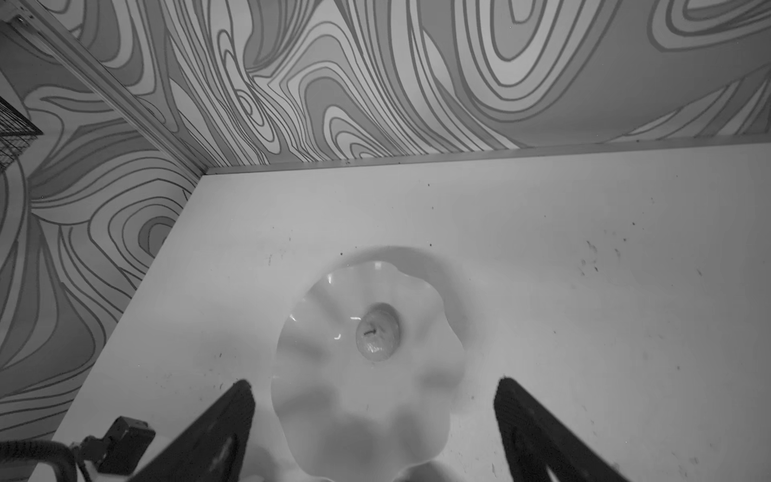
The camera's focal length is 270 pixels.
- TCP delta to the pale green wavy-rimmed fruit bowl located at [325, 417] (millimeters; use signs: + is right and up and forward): -54, -246, +144
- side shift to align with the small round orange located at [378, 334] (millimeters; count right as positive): +10
